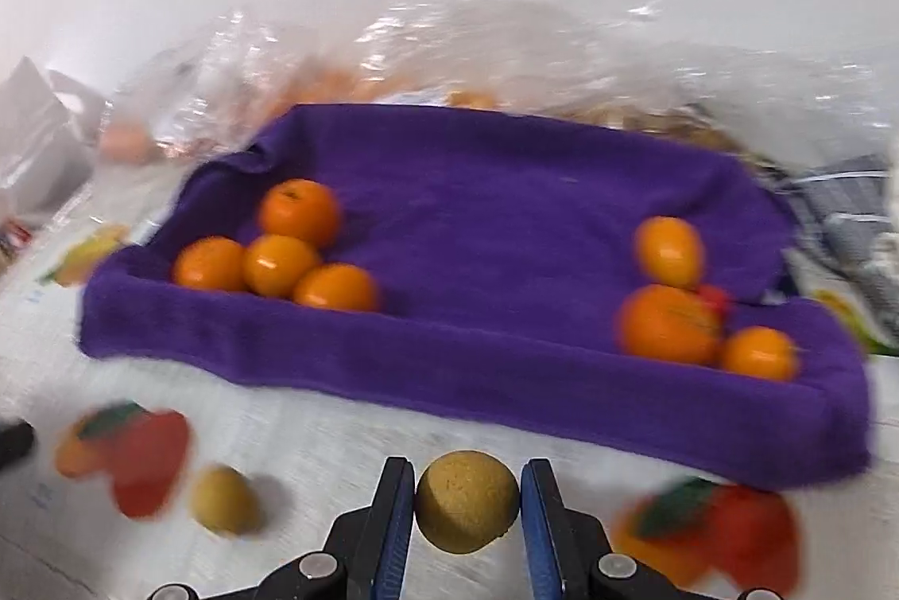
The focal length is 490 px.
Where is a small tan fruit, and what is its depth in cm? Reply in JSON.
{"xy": [467, 495], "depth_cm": 10.6}
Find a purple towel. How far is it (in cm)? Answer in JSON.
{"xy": [490, 225], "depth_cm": 26.8}
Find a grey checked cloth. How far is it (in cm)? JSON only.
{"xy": [838, 204], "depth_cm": 25.6}
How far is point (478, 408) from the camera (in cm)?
18.2
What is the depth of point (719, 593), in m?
0.14
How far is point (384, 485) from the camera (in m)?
0.10
